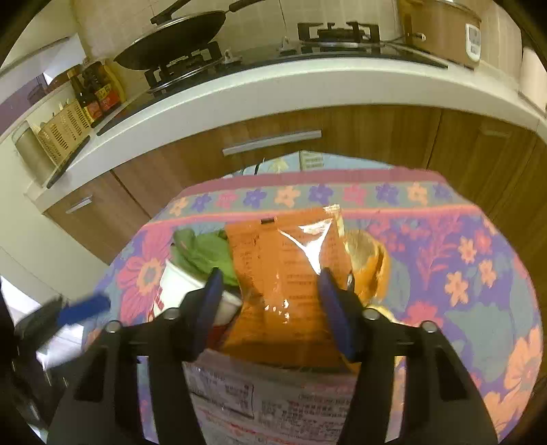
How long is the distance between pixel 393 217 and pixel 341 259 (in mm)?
107

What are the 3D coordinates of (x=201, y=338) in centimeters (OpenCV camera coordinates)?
(-2.9, 4.7, 7.4)

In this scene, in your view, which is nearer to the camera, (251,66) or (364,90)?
(364,90)

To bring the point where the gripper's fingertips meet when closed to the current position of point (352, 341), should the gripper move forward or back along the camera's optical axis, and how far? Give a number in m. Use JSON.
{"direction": "back", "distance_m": 0.065}

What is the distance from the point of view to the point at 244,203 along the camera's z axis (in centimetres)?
24.6

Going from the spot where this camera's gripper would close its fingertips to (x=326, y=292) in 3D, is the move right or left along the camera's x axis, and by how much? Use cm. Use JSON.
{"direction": "right", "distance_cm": 2.6}

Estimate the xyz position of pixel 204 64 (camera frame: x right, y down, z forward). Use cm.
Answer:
(-16.7, -38.5, 38.5)

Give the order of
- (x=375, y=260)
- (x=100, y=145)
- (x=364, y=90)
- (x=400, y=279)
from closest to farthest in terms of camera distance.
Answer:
(x=375, y=260), (x=400, y=279), (x=364, y=90), (x=100, y=145)

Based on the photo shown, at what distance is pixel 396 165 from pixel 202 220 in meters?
0.338

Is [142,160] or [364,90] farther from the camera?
[142,160]

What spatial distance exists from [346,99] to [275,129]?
10.8 centimetres

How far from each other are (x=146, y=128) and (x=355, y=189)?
287 millimetres

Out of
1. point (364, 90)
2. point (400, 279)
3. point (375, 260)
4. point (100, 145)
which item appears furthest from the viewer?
point (100, 145)

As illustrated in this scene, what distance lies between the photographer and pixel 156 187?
34.8cm

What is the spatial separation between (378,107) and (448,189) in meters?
0.150

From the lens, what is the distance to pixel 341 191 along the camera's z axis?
223 mm

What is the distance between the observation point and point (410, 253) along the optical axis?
0.162m

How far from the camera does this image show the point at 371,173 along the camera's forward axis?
0.229 meters

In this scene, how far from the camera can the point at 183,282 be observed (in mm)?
120

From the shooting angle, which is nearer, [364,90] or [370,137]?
[364,90]

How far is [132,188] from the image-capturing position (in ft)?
1.128

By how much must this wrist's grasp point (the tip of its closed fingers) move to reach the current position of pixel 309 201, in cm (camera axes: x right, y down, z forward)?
(3.8, -5.9, 9.6)

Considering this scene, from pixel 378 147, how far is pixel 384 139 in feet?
0.056

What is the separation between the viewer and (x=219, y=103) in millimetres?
226

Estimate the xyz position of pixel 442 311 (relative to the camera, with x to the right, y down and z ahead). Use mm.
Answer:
(142, 75, 123)

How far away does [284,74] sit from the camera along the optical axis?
0.667ft

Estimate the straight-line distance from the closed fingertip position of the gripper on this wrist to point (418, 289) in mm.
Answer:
125
